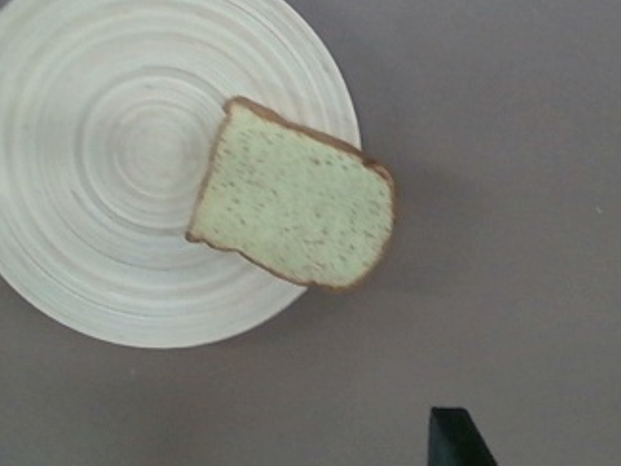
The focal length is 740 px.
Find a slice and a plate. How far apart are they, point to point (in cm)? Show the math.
Slice: pixel (295, 199), depth ≈ 52.9 cm
Plate: pixel (94, 84), depth ≈ 55.0 cm
Gap in the image plane ≈ 17.0 cm
Depth gap = 55.0 - 52.9 = 2.1 cm
Distance = √(gap in the image plane² + depth gap²) = √(17.0² + 2.1²) = 17.1 cm
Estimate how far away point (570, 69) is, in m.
0.552
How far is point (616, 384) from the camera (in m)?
0.608
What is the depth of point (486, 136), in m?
0.565
